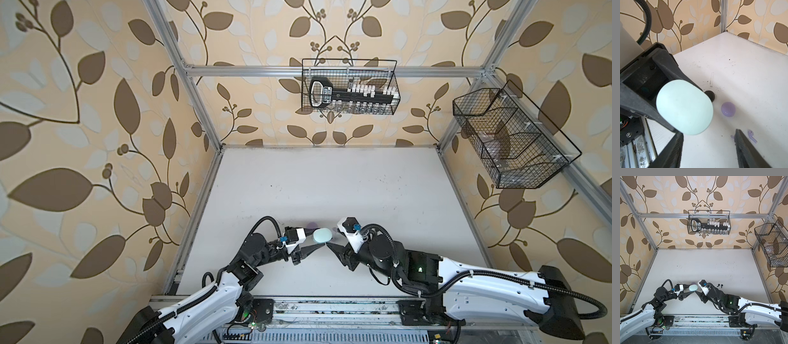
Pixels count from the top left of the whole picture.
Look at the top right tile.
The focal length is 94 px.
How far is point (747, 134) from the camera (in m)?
0.282
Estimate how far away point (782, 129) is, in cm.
28.5
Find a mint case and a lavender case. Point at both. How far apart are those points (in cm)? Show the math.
Mint case: at (685, 107), depth ≈ 9.4 cm
Lavender case: at (728, 108), depth ≈ 31.6 cm
Difference in the image plane ≈ 10.9 cm
Depth difference = 31.6 - 9.4 = 22.2 cm
Straight-line distance = sqrt(difference in the image plane^2 + depth difference^2) = sqrt(10.9^2 + 22.2^2) = 24.7 cm
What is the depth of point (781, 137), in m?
0.272
